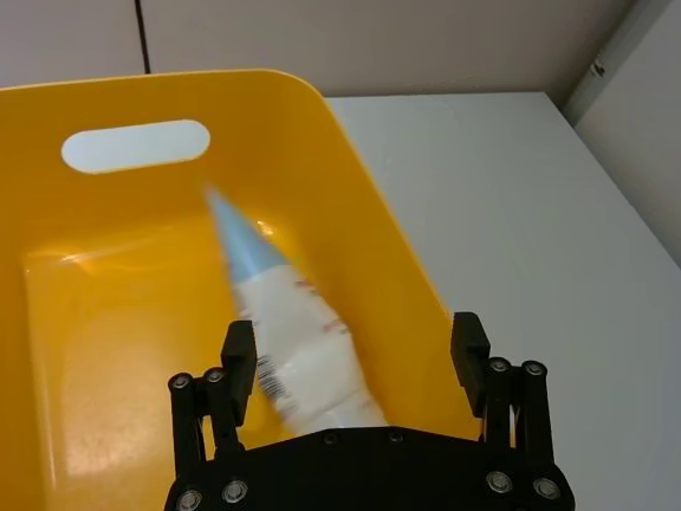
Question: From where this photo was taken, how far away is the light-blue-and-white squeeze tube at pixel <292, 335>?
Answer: 24.3cm

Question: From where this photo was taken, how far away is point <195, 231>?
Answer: 32.1cm

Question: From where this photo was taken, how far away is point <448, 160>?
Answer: 41.6cm

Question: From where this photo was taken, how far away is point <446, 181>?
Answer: 40.0cm

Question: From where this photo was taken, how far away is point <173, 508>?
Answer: 10.3cm

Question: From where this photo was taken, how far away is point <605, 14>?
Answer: 43.5cm

